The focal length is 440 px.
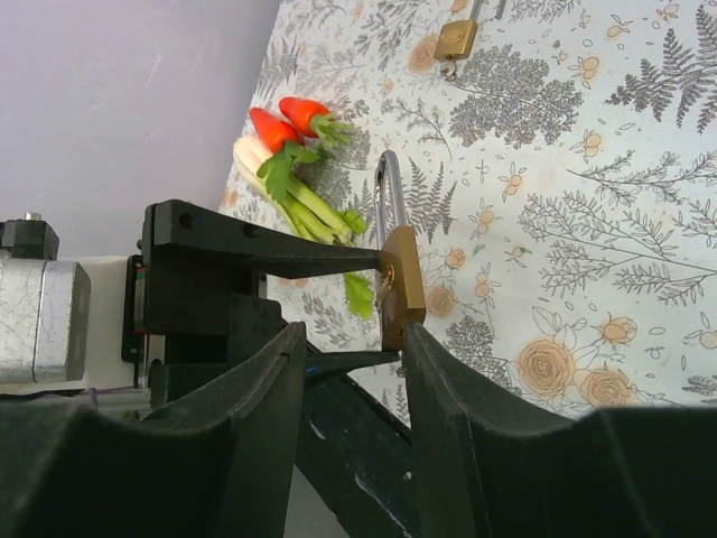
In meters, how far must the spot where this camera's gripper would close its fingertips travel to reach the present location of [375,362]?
0.09

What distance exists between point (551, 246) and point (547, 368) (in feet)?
0.29

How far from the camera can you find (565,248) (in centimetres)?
31.3

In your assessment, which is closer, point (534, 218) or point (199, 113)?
point (534, 218)

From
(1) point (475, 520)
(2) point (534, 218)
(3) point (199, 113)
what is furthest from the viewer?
(3) point (199, 113)

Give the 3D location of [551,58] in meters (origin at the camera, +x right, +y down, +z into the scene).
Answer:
(0.151, -0.168, 0.342)

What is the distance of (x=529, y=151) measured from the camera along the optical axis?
345 mm

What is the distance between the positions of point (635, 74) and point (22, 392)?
1.252 feet

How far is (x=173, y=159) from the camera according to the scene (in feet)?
2.42

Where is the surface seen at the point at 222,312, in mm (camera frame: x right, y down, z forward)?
(-72, 20, 231)

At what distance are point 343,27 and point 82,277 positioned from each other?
0.52 metres

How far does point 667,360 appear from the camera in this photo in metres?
0.26

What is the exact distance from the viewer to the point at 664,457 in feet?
0.10

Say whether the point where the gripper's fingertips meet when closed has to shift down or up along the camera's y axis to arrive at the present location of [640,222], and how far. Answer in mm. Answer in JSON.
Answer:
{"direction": "up", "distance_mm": 52}

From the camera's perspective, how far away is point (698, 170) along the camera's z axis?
261 millimetres

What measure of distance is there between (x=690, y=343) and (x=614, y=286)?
0.05m

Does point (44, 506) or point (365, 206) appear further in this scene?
point (365, 206)

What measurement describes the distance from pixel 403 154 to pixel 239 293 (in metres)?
0.26

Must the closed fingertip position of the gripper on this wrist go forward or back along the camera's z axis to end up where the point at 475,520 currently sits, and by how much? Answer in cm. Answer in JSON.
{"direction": "back", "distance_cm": 8.3}

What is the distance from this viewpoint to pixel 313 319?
519 mm

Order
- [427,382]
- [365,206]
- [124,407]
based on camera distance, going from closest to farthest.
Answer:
1. [427,382]
2. [124,407]
3. [365,206]

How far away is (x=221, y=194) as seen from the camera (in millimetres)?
809

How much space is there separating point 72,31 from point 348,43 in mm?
392

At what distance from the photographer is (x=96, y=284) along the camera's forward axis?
7.48 inches

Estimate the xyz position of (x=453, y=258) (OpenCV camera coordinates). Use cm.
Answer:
(8.2, -1.4, 38.4)

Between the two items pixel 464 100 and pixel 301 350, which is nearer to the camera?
pixel 301 350

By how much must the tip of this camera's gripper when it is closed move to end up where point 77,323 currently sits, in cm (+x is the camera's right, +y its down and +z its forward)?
(-9.7, -0.2, 0.3)
